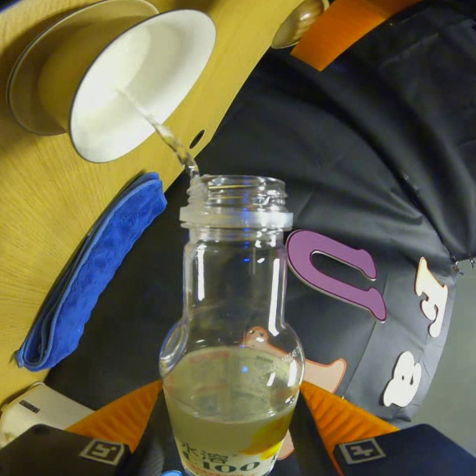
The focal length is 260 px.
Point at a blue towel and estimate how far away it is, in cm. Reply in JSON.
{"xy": [140, 203], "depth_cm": 36.1}
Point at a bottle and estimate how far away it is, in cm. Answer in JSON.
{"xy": [231, 351], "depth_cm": 9.0}
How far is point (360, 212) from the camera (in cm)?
65.2
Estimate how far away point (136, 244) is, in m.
0.519
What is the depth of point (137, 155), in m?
0.293
